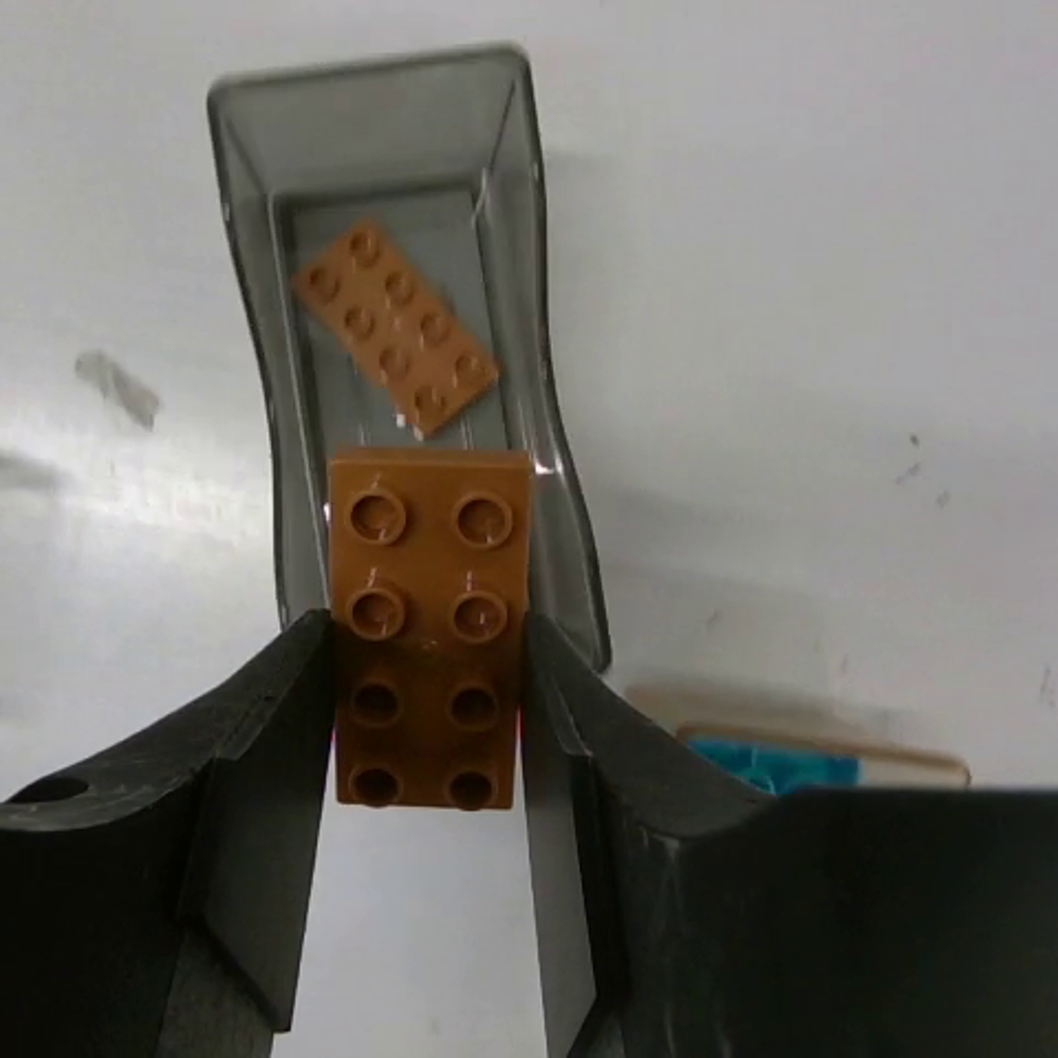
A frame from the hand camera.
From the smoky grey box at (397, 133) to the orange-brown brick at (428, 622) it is 16.1 centimetres.
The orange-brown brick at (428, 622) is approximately 2.9 centimetres in width.
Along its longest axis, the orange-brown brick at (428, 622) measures 5.8 centimetres.
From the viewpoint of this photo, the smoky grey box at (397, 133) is 23.9 centimetres away.
